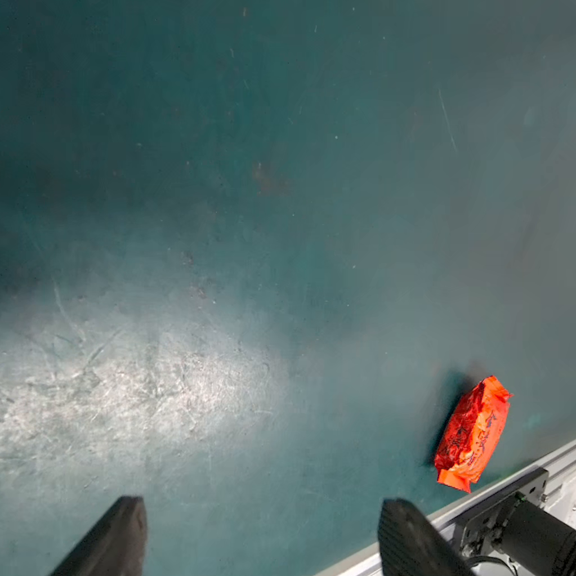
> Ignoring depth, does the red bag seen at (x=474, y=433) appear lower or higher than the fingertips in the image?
The red bag seen at (x=474, y=433) is higher in the image.
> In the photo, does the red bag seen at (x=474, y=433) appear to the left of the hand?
no
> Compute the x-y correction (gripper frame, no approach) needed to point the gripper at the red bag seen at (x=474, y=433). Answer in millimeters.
Move 174mm to the right and 141mm down.
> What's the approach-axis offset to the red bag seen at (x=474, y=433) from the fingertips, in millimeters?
About 173mm along the axis.
